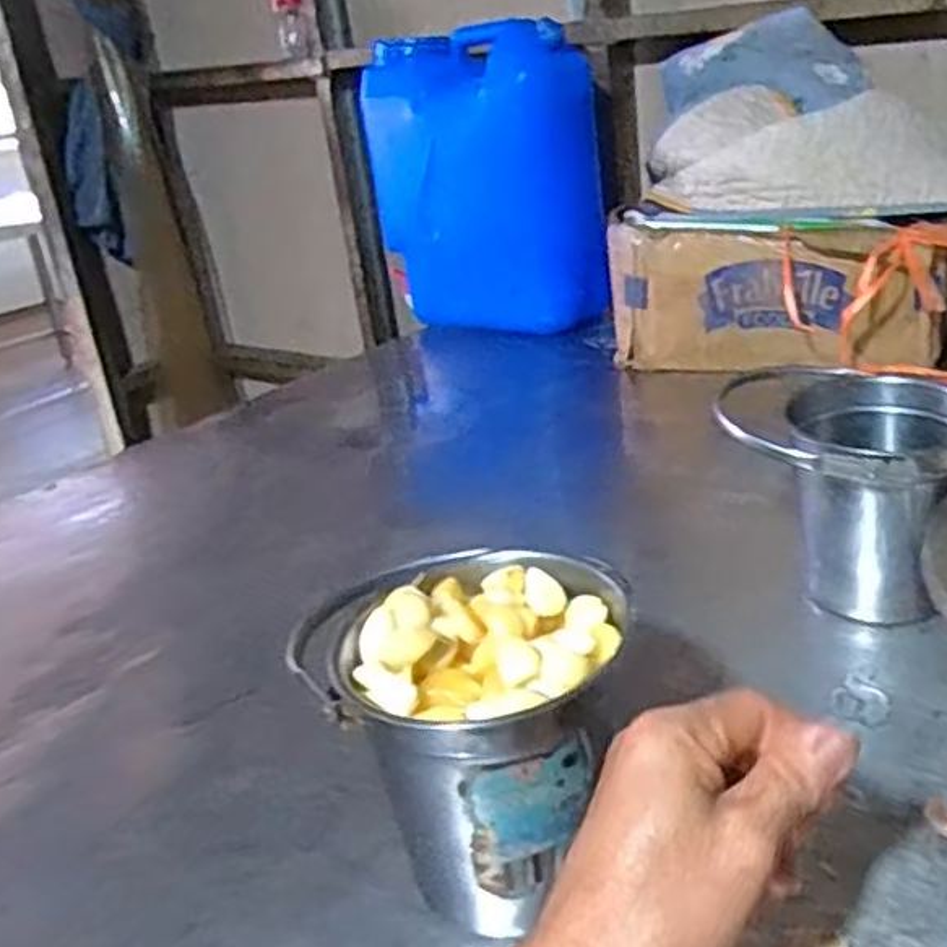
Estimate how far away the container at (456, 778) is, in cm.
45.0
